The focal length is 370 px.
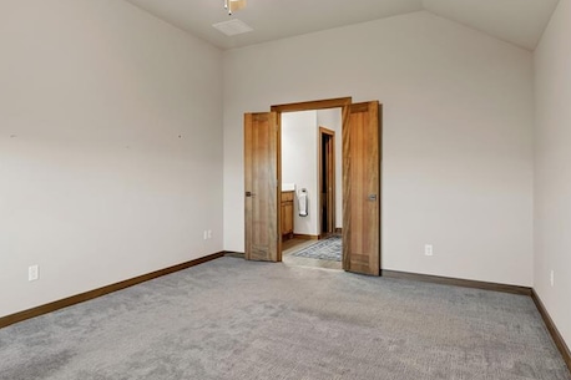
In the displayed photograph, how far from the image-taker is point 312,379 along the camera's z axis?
7.22 ft

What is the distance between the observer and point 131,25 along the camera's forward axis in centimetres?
395

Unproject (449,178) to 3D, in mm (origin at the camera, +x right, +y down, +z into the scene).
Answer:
(1783, -126, 4260)

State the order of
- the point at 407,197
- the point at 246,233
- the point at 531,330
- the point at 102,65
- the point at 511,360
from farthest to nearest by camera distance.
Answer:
1. the point at 246,233
2. the point at 407,197
3. the point at 102,65
4. the point at 531,330
5. the point at 511,360

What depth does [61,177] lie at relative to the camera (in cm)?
324

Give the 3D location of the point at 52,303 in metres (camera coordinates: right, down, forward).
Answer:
(-2.05, 1.00, 3.17)

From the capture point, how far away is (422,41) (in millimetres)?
4363

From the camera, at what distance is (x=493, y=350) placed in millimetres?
2656

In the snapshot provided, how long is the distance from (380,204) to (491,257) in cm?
123

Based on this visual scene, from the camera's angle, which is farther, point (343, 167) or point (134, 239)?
point (343, 167)

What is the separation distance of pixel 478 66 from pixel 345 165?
1.73 metres

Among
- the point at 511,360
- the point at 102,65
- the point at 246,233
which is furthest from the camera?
the point at 246,233

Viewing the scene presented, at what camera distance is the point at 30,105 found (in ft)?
9.80

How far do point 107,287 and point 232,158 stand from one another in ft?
8.20

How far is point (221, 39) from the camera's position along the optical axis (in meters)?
5.04

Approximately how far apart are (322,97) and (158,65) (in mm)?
2072

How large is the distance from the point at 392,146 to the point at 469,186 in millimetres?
923

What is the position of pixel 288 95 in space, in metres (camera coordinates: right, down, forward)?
(0.03, -1.29, 5.10)

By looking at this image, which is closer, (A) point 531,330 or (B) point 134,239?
(A) point 531,330

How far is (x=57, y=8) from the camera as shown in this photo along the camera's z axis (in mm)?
3197

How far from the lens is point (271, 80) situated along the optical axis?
521 centimetres

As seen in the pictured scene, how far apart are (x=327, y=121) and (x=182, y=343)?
5.80 metres

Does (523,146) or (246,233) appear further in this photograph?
(246,233)
